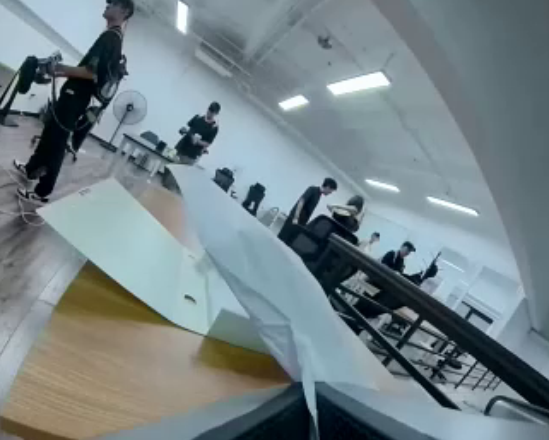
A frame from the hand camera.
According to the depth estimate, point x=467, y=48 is 1.01m from the camera.
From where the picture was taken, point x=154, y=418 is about 0.20m away.
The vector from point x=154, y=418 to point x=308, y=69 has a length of 5.39m.
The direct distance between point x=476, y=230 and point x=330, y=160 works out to 4.28m.
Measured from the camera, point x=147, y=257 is 0.44m away.
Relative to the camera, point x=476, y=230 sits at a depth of 4.65m.
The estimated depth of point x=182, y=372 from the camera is 0.28m.
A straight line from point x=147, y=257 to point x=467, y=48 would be 1.63m long.
